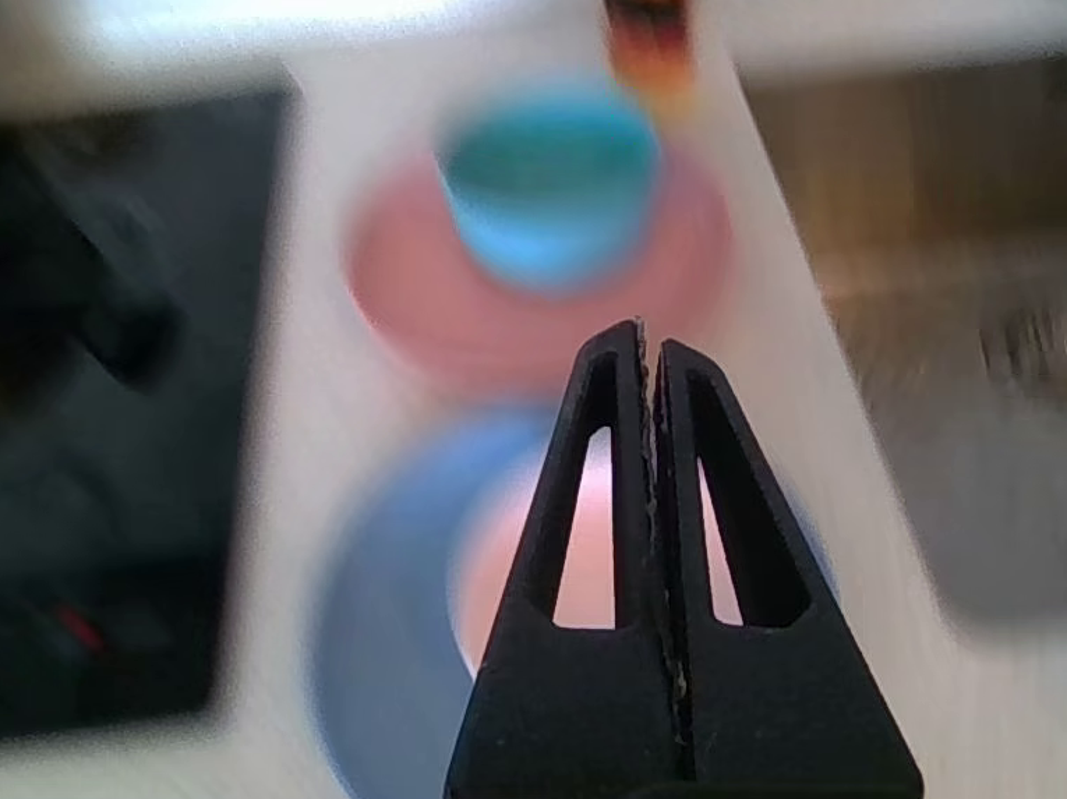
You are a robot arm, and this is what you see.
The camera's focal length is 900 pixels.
The teal bowl — how wide is it in reality? (Unit: cm)
Answer: It's about 10.4 cm across.
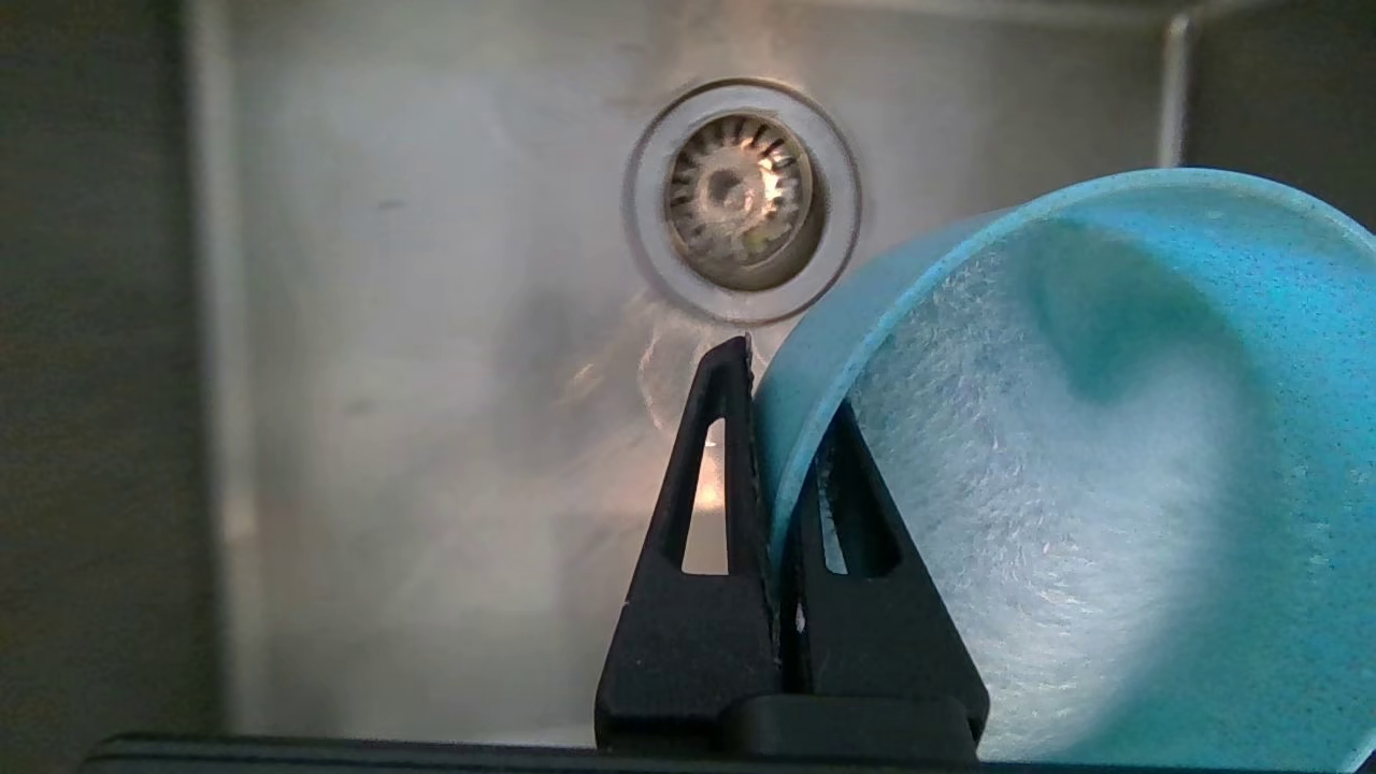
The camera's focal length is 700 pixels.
The drain at (x=743, y=195) — how wide is it in reality? (Unit: cm)
Answer: It's about 11.7 cm across.
